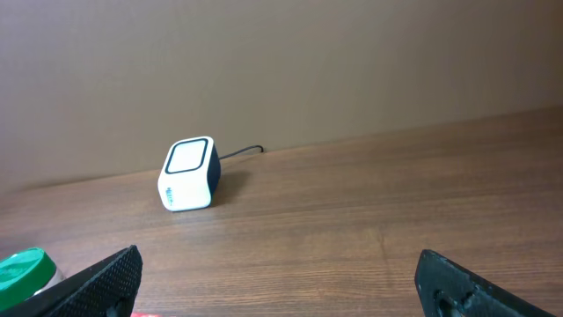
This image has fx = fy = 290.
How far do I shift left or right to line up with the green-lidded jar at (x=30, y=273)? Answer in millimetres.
255 to the left
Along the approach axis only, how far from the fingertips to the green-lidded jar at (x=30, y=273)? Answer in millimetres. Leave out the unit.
140
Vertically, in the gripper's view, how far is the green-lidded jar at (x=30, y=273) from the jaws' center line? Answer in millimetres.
156 down
